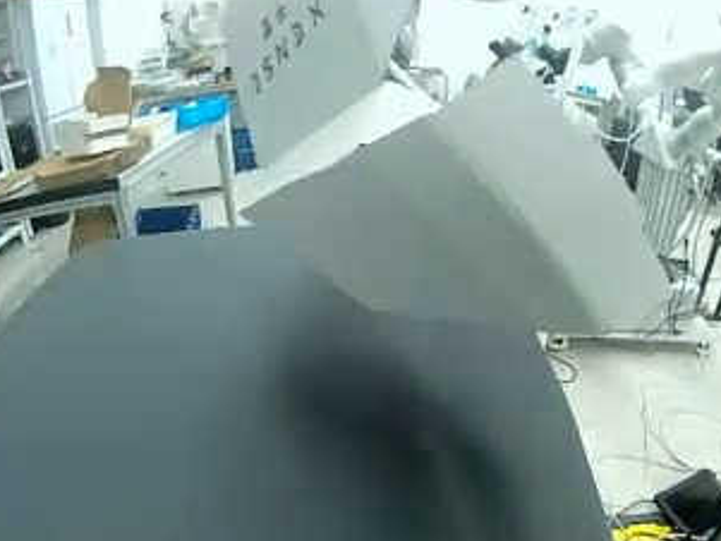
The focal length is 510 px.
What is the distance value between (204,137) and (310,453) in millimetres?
1784

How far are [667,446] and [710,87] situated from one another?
3.840ft

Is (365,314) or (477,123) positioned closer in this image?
(477,123)

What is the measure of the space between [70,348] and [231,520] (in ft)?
1.114

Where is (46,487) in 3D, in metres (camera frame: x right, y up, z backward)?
(-0.269, -0.168, -0.338)

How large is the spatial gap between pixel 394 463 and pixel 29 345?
1.585 ft

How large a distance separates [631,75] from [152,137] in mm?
1497

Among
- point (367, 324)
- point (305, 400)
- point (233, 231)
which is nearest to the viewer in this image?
point (305, 400)

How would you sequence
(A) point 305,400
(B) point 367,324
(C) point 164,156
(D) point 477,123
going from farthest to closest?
(C) point 164,156
(B) point 367,324
(A) point 305,400
(D) point 477,123

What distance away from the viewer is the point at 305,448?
380 millimetres

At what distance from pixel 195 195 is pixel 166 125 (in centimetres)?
182.5

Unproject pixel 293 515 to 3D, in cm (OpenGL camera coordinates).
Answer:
(-4.8, -17.0, -32.0)

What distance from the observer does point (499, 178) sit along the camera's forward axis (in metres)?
0.187

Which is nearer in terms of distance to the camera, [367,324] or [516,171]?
[516,171]

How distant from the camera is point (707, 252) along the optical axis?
6.851 feet

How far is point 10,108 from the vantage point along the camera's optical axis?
9.367ft

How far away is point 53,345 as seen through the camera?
53.2 cm

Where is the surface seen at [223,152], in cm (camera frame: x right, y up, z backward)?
(-62.5, 57.7, -227.0)

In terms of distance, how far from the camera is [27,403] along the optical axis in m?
0.437

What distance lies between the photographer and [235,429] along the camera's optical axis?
39.9 centimetres

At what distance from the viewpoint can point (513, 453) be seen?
367 millimetres

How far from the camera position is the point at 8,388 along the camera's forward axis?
46.0 centimetres

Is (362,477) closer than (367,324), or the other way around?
(362,477)
